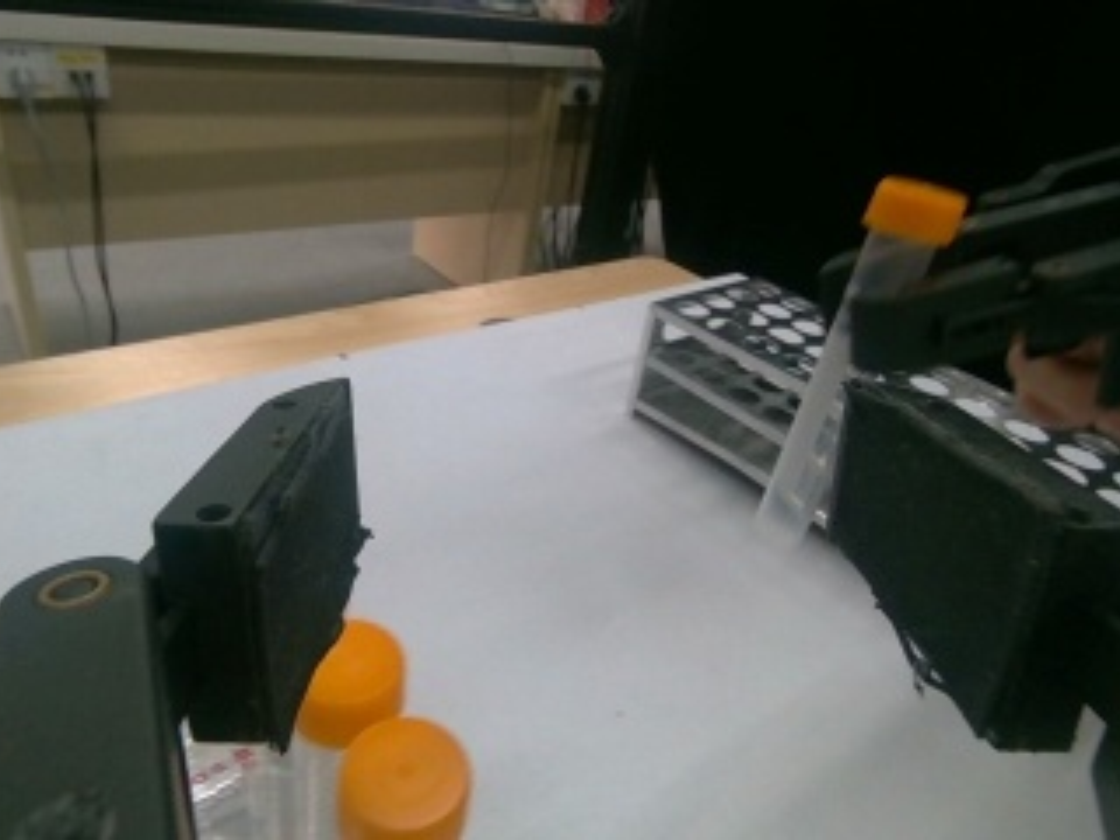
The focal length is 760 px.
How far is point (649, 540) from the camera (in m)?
0.36
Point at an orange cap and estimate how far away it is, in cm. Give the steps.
Position in the image: (407, 768)
Edges: (341, 778), (470, 778)
Size in the image = 470 - 341 = 129 px
Real size: about 2.0 cm
Distance from the camera = focal length * real size / size in the image = 760 * 2.0 / 129 = 11.8 cm
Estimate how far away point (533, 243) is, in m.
1.94
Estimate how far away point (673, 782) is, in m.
0.26
